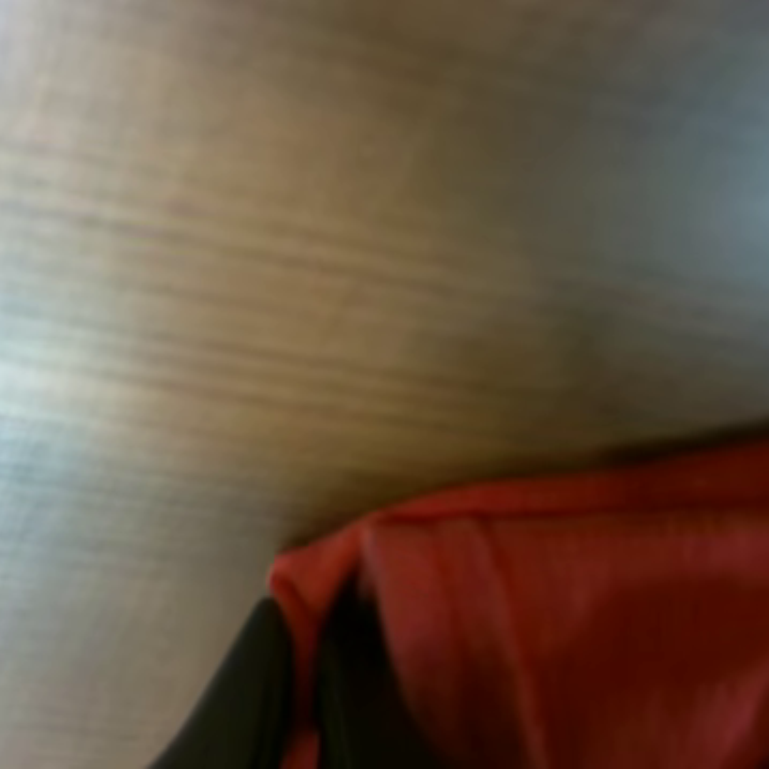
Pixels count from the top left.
Determine how far the end effector tips are from the red fabric at pixel (643, 615). Report lengths in cm. Roughly 4.6 cm.
